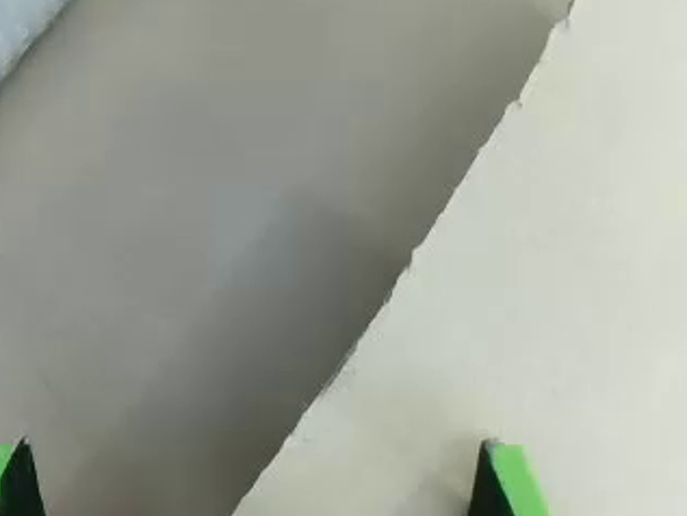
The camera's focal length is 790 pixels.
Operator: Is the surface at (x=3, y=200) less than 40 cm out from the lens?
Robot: yes
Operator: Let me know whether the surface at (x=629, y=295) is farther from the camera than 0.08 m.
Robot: yes
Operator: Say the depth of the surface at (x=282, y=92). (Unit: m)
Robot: Somewhere near 0.268 m.
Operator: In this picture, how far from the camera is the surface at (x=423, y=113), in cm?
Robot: The surface at (x=423, y=113) sits about 28.1 cm away.
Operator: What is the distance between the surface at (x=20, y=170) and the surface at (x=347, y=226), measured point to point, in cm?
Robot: Just about 11.1 cm.
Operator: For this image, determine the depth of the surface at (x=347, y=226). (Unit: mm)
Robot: 267 mm from the camera.
